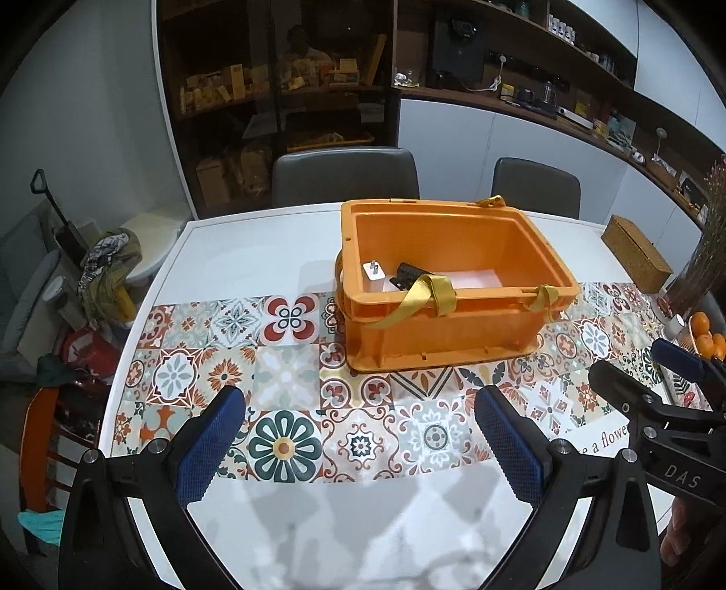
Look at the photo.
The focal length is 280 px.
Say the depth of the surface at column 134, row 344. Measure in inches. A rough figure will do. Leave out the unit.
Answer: 15
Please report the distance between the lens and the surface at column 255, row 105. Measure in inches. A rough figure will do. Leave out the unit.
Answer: 46
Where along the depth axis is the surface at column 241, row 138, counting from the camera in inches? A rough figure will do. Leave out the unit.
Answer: 45
